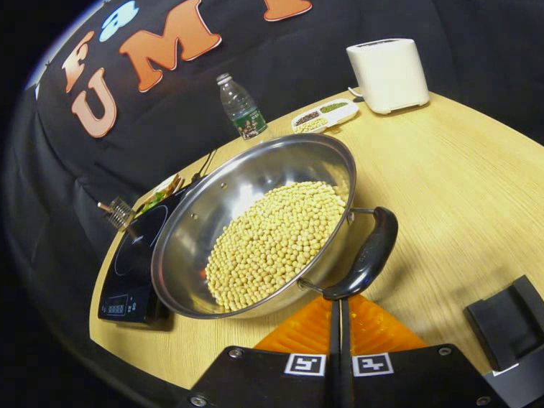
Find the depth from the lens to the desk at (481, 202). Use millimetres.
154 millimetres
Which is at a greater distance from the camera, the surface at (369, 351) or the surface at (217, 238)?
the surface at (217, 238)
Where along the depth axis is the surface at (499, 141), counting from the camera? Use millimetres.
183 millimetres
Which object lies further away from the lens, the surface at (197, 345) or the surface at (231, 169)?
the surface at (231, 169)
